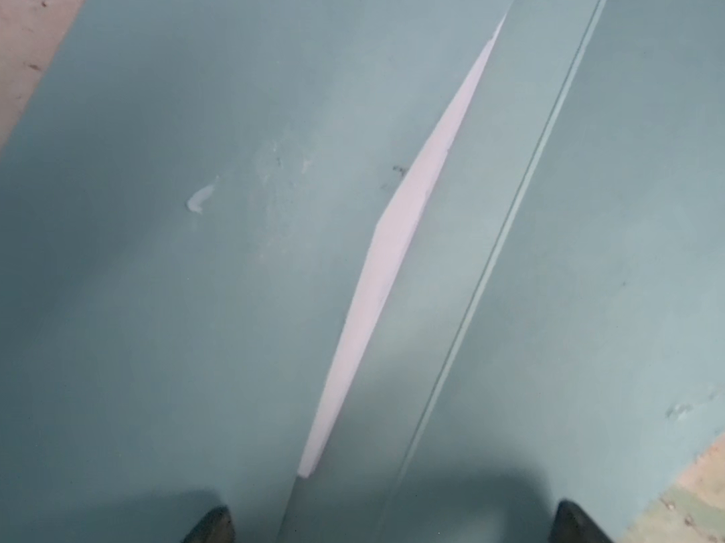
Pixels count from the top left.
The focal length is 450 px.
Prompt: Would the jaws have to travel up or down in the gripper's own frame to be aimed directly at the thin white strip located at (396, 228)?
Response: It's up in the gripper's frame.

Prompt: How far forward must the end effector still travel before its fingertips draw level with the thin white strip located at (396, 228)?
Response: Around 1.5 inches to go.

